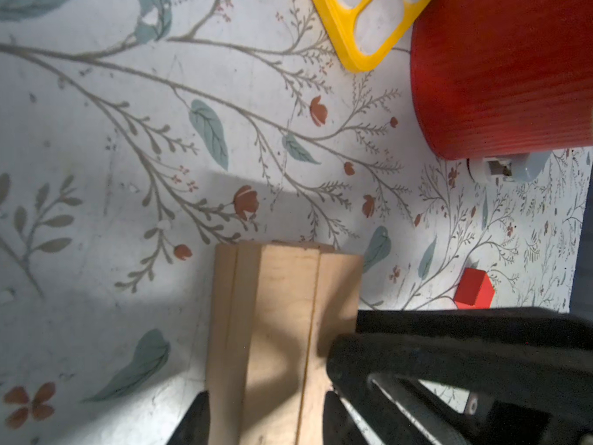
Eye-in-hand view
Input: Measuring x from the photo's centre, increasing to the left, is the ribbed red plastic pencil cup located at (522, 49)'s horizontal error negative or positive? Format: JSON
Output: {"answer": "negative"}
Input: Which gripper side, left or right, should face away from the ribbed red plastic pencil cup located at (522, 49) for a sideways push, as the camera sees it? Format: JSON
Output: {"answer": "left"}
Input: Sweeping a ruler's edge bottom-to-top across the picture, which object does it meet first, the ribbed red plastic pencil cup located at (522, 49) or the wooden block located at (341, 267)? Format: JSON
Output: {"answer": "the wooden block"}
